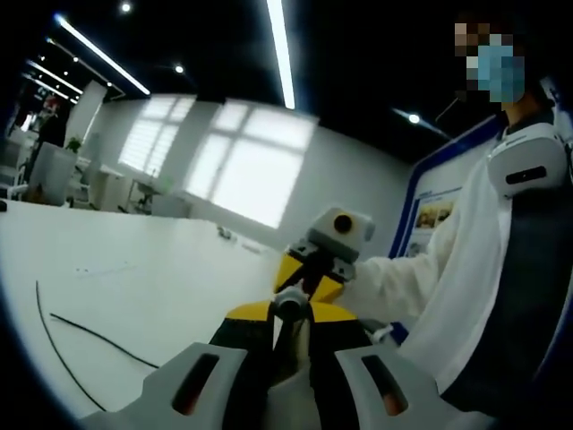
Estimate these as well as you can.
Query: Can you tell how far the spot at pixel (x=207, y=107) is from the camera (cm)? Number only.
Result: 277.4
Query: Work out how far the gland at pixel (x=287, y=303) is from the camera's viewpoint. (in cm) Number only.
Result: 10.3
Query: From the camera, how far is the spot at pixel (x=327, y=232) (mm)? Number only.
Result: 255
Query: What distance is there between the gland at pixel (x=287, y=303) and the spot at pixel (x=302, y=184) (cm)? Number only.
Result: 254.9
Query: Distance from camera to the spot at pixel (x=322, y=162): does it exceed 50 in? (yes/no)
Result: Yes
